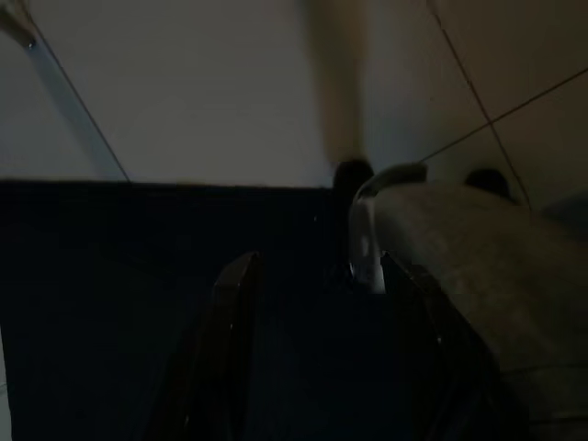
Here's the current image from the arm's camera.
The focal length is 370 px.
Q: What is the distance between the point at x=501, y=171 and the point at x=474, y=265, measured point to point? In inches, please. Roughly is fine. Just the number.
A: 21
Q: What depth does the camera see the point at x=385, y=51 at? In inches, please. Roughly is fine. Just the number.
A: 22
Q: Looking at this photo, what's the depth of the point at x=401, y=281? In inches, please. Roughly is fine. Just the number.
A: 4
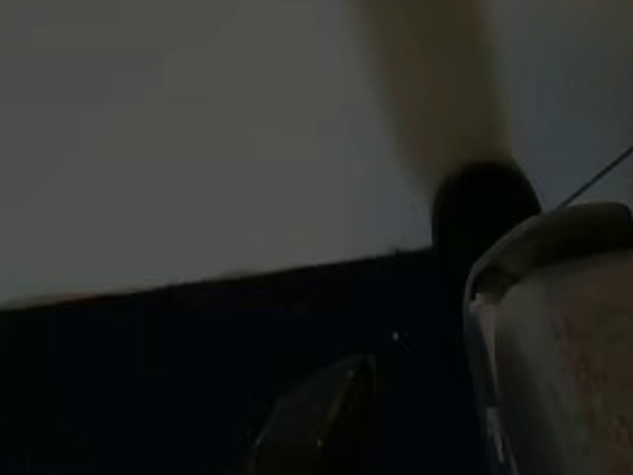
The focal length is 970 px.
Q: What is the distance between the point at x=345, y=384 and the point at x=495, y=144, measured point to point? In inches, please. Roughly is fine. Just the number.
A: 19
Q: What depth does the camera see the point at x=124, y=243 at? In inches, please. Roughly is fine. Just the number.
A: 24
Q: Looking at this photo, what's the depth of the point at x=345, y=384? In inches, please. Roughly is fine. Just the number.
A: 4
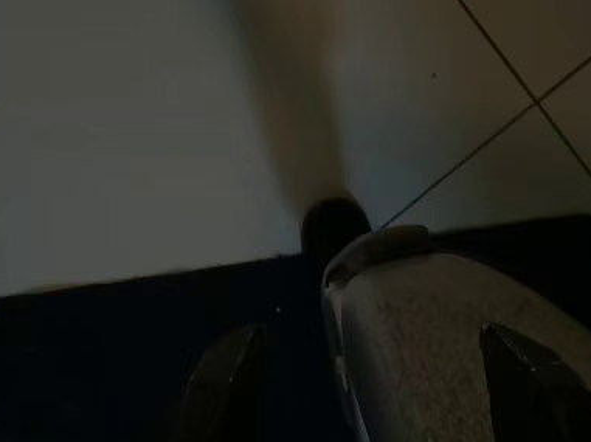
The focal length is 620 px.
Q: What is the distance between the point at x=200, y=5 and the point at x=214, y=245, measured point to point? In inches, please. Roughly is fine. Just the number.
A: 8
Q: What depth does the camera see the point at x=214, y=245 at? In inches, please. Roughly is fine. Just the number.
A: 23
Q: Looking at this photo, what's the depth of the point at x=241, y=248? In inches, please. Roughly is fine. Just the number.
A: 23
